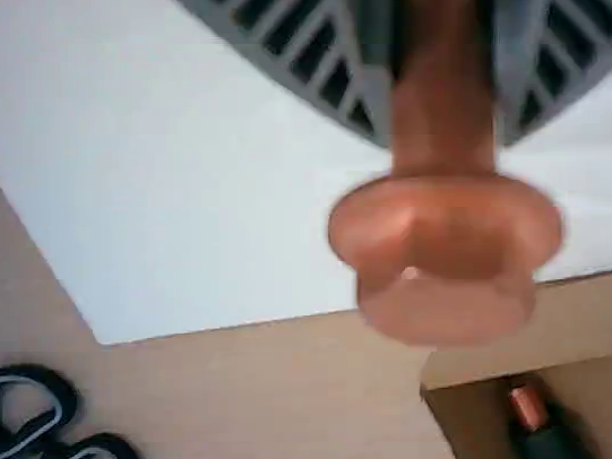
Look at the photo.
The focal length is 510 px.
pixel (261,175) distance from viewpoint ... 25 centimeters
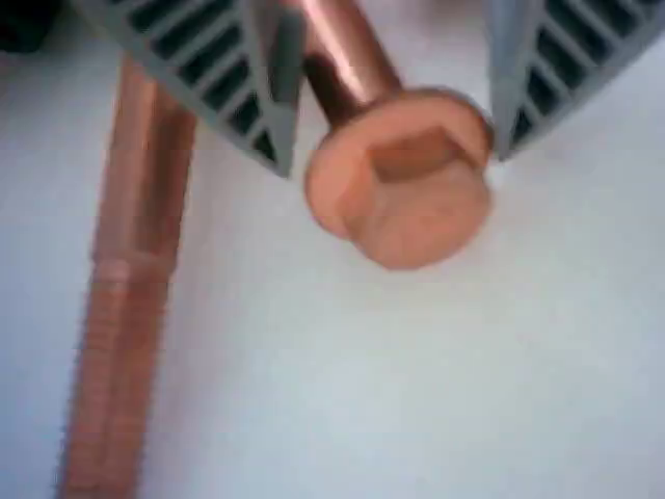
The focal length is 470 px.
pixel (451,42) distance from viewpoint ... 13 centimeters
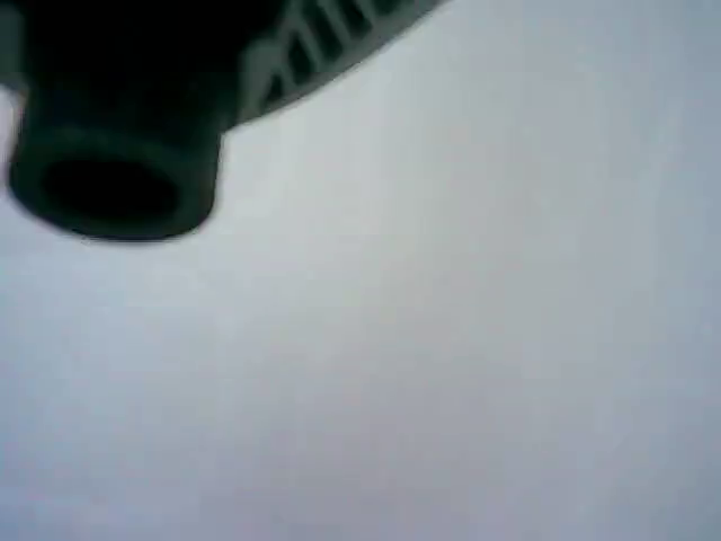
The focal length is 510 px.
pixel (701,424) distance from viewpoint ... 25 centimeters
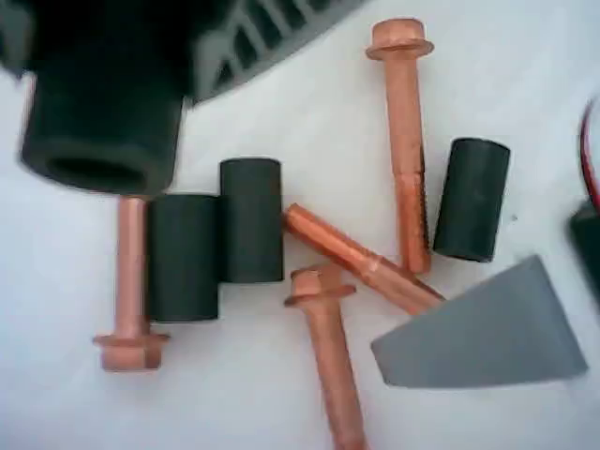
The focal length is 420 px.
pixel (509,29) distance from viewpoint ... 27 centimeters
